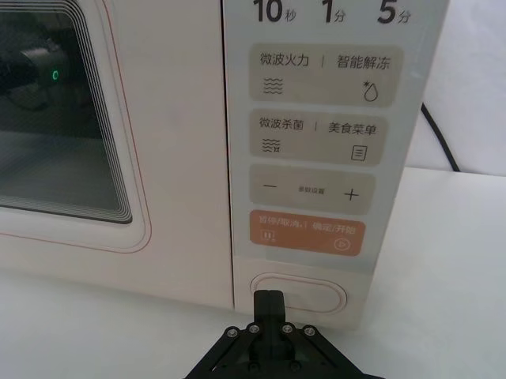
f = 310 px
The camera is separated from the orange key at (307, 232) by 16.3 centimetres.
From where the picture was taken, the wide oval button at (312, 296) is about 18.7 centimetres away.
